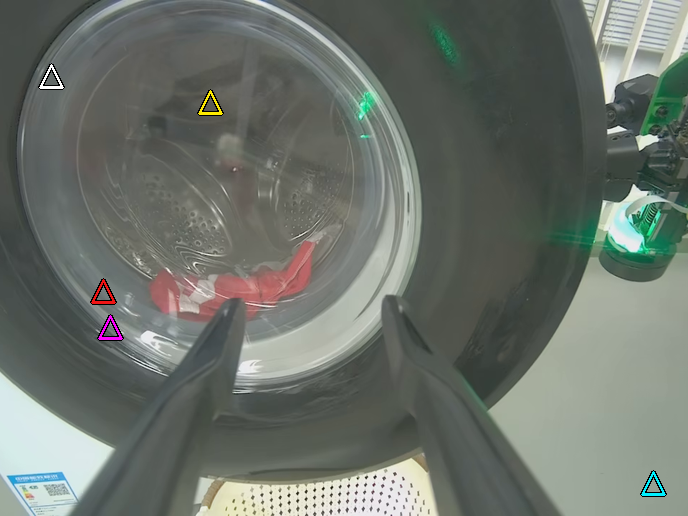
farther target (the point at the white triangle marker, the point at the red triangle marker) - the point at the red triangle marker
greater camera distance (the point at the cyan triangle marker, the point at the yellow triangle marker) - the point at the cyan triangle marker
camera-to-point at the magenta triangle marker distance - 315 mm
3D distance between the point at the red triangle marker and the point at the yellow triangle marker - 203 mm
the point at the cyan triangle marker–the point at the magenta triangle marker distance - 805 mm
